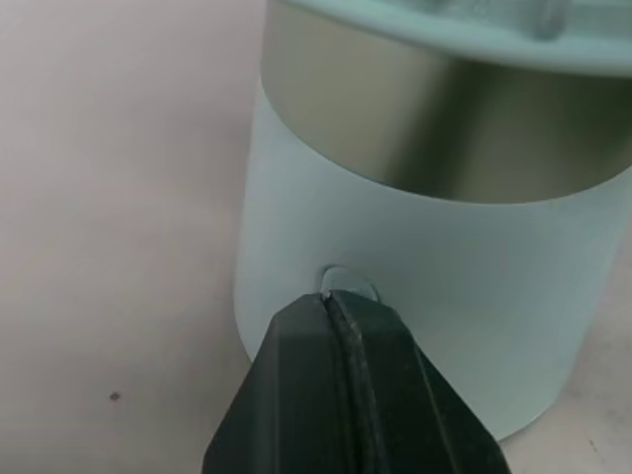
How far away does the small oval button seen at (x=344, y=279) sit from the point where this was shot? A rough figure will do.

0.10 meters.

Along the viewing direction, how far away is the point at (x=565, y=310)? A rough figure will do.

0.11 meters.

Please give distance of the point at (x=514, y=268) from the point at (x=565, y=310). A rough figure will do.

0.02 meters.

